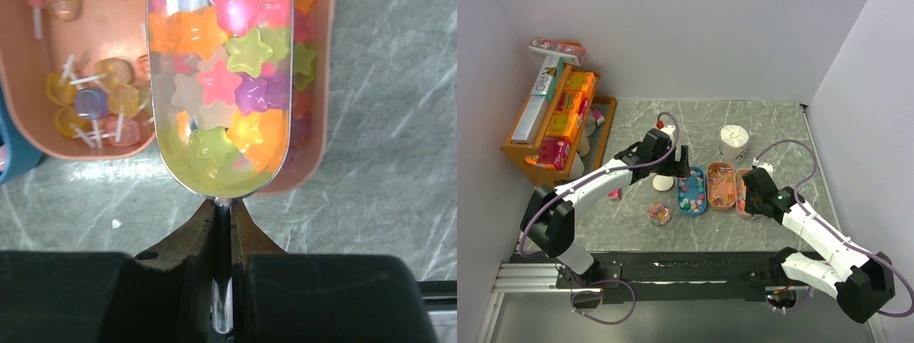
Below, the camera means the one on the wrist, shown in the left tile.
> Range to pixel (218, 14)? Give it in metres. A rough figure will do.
Its depth is about 0.11 metres.
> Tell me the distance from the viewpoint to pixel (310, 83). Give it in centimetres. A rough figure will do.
About 19 centimetres from the camera.
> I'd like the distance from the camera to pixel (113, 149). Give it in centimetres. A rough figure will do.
20 centimetres from the camera.
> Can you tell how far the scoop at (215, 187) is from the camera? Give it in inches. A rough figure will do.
Around 5 inches.
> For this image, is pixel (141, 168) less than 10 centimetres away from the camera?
No
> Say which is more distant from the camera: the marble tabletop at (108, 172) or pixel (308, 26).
The marble tabletop at (108, 172) is farther.
